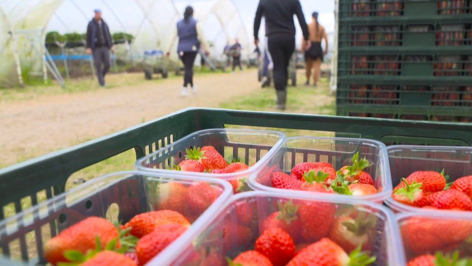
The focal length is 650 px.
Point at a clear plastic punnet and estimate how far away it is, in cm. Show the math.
Position in the image: (225, 146)
Edges: (137, 162), (282, 144)
Size in the image = sqrt((282 - 137)^2 + (162 - 144)^2) = 146 px
Actual size: about 15.2 cm
Distance from the camera = focal length * actual size / size in the image = 650 * 15.2 / 146 = 67.7 cm
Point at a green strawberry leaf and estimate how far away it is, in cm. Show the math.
Position in the image: (409, 189)
Edges: (393, 193), (420, 187)
Size in the image = sqrt((420 - 393)^2 + (193 - 187)^2) = 28 px
Actual size: about 2.4 cm
Distance from the camera = focal length * actual size / size in the image = 650 * 2.4 / 28 = 55.7 cm
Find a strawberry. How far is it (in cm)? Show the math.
Position in the image: (80, 238)
Edges: (44, 253), (112, 224)
Size in the image = sqrt((112 - 44)^2 + (253 - 224)^2) = 74 px
Actual size: about 5.5 cm
Distance from the camera = focal length * actual size / size in the image = 650 * 5.5 / 74 = 48.3 cm
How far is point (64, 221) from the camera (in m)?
0.498
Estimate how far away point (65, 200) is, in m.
0.502
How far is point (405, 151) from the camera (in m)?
0.627
